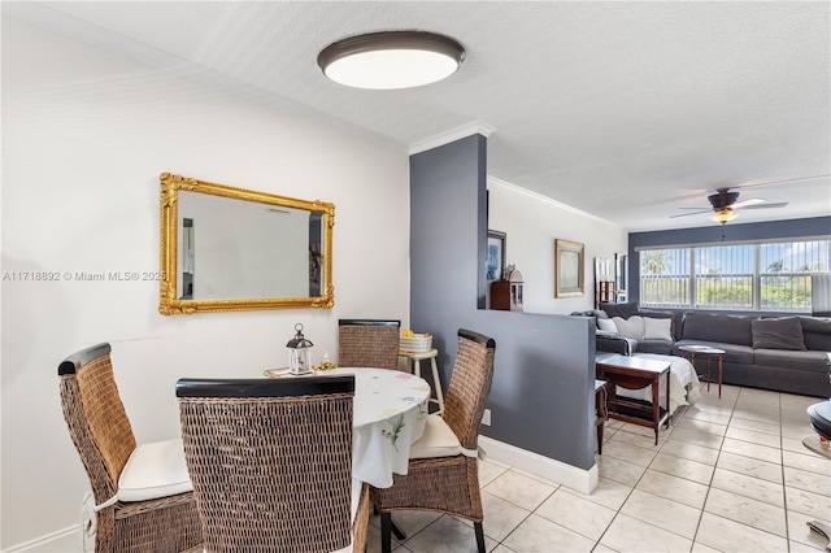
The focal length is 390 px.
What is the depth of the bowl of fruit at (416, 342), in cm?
289.8
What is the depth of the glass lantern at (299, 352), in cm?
204.3
